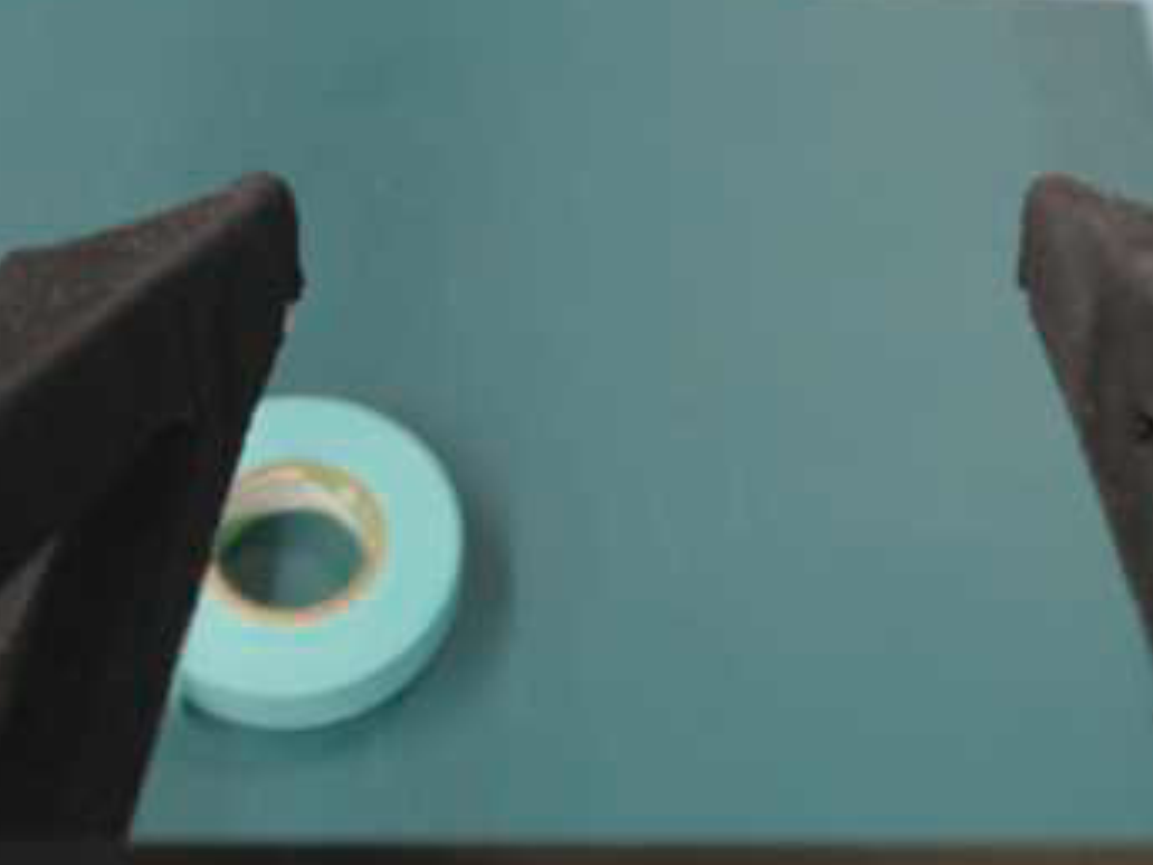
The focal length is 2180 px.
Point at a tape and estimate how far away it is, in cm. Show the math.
Pixel: (269, 668)
Edge pixels: (289, 728), (382, 416)
Apparent size = √((382 − 289)² + (728 − 416)²) = 326 px
True size ≈ 5.3 cm
Depth = focal length × true size ÷ apparent size = 2180 × 5.3 ÷ 326 = 35.4 cm
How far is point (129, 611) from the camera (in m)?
0.126
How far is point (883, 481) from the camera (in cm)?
37.5
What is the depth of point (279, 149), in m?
0.414
